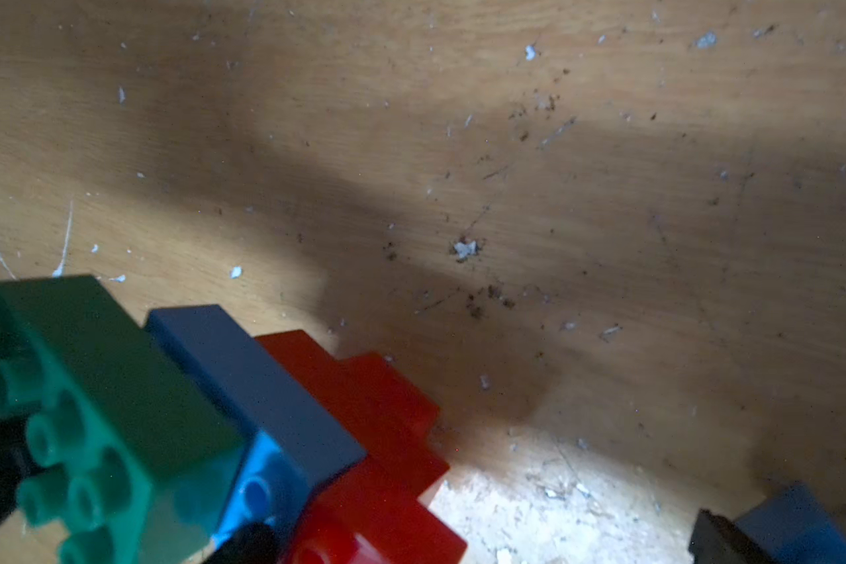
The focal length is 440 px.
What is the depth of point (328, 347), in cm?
15.9
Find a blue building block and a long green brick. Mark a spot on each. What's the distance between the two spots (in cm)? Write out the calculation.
Blue building block: pixel (785, 524), depth ≈ 9.2 cm
Long green brick: pixel (136, 450), depth ≈ 7.7 cm
Gap across the image ≈ 12.5 cm
Depth gap = 9.2 - 7.7 = 1.5 cm
Total distance = √(gap across the image² + depth gap²) = √(12.5² + 1.5²) = 12.6 cm
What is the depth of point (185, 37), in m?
0.185
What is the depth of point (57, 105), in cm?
22.4
